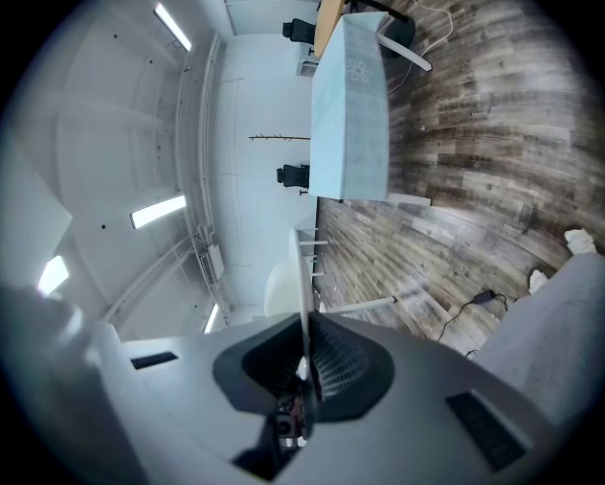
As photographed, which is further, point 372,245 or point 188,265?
point 188,265

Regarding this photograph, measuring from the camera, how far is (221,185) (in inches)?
122.36

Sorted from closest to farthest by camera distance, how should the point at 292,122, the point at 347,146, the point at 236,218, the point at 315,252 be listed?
the point at 347,146
the point at 292,122
the point at 236,218
the point at 315,252

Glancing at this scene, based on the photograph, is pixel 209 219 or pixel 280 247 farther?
pixel 280 247

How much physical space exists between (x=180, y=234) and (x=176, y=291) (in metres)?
1.311

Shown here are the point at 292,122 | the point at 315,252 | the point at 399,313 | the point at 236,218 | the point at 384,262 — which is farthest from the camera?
the point at 315,252

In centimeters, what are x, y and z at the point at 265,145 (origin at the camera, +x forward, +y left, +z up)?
(287.7, 84.8, 220.2)

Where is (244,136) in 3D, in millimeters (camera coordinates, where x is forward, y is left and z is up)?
(2737, 1329, 2395)

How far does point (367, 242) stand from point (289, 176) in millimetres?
2211

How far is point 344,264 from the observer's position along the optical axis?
235.3cm

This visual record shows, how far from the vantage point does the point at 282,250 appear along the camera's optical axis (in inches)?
157.81

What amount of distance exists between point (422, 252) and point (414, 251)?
0.281ft

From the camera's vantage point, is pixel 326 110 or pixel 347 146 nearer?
pixel 347 146

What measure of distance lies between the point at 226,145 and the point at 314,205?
8.480 ft

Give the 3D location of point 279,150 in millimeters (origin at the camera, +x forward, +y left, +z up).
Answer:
(2956, 546, 2107)

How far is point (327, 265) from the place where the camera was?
318.9 cm

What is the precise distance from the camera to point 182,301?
2.542 meters

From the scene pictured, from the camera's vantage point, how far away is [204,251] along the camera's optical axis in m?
3.075

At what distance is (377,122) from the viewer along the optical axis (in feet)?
1.747

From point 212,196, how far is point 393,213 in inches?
148.50

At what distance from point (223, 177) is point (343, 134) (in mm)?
3401

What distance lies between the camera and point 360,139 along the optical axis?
56.1 centimetres

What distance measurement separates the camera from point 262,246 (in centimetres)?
388.1
